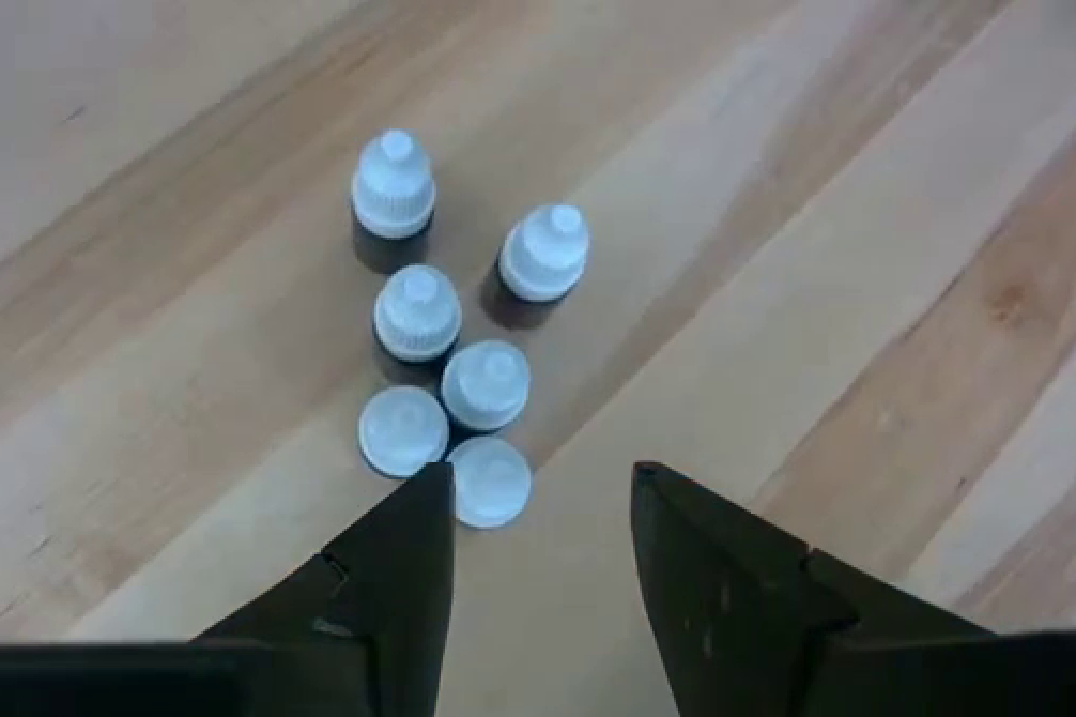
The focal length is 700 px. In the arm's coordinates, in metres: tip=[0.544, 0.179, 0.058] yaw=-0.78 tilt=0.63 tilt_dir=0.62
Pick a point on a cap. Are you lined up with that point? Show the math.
Cap: at (392, 180)
Going straight down, the gripper lands at: (527, 515)
Offset right in the picture ~ -0.029 m
Offset up in the picture ~ 0.063 m
Picture right, in the arm's axes = (cos(yaw), sin(yaw)) = (cos(-0.78), sin(-0.78)) = (0.711, -0.703)
Picture up, in the arm's axes = (-sin(yaw), cos(yaw)) = (0.703, 0.711)
Move = offset right * picture right + offset up * picture up = -0.029 * (0.711, -0.703) + 0.063 * (0.703, 0.711) = (0.024, 0.065) m
Target = tip + move = (0.544, 0.179) + (0.024, 0.065) = (0.568, 0.244) m
Length of the move = sqrt(0.024**2 + 0.065**2) = 0.069 m
Lined up (within 0.02 m)? 0.069 >= 0.02, so no
